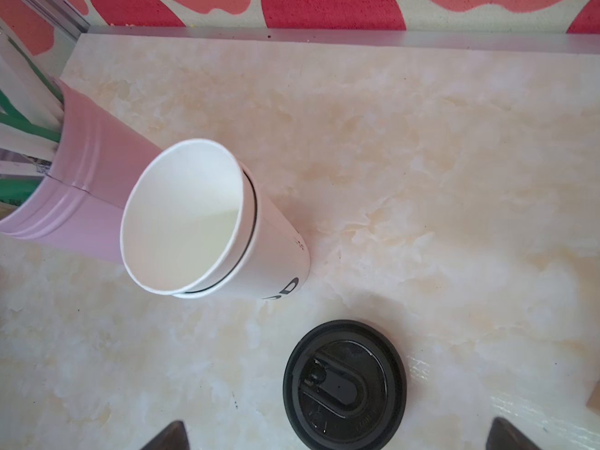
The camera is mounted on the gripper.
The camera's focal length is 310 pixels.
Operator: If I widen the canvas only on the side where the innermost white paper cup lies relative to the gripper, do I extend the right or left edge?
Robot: Left
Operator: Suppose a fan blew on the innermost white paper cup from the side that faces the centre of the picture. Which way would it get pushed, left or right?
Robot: Left
